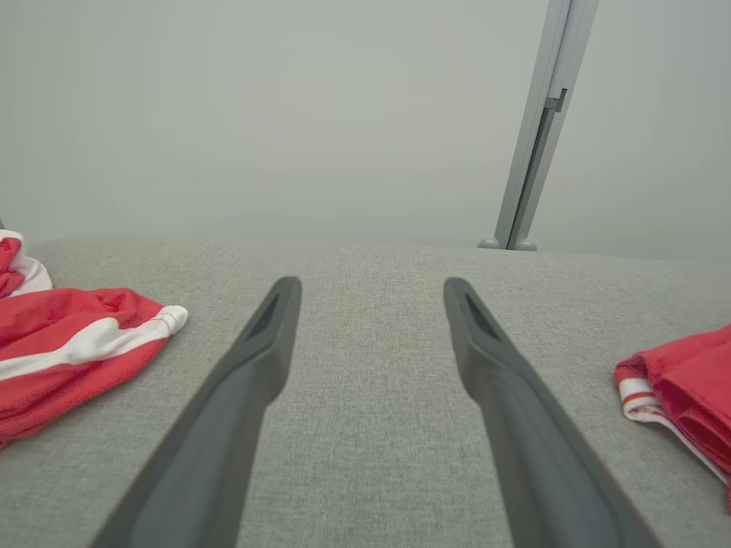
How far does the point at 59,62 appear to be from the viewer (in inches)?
22.49

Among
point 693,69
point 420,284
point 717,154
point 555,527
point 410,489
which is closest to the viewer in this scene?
point 555,527

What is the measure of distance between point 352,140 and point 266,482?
537mm

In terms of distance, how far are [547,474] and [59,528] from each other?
0.198 meters

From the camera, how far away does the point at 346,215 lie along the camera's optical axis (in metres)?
0.679

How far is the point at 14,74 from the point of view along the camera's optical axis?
1.918 ft

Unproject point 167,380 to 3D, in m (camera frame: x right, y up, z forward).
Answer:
(-0.114, -0.062, 0.220)

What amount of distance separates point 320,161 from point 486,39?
0.316m

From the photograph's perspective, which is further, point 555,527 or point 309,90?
point 309,90

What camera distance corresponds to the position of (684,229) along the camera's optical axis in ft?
2.128

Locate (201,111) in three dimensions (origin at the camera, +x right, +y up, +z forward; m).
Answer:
(-0.264, 0.263, 0.600)

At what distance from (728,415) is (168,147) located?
2.450ft

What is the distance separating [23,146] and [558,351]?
2.890 ft

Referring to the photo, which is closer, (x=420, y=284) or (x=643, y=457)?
(x=643, y=457)

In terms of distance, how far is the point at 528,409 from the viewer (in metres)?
0.066

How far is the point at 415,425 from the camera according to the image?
0.196m

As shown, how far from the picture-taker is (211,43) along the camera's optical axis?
0.546 metres

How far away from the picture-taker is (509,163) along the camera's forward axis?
24.01 inches

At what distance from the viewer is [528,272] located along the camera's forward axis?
0.343 meters

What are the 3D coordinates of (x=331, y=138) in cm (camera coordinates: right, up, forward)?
(-5.5, 22.3, 60.8)

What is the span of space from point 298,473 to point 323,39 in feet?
1.856

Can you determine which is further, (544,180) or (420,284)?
(544,180)

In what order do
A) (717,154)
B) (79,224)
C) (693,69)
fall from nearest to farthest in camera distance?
(693,69) → (717,154) → (79,224)
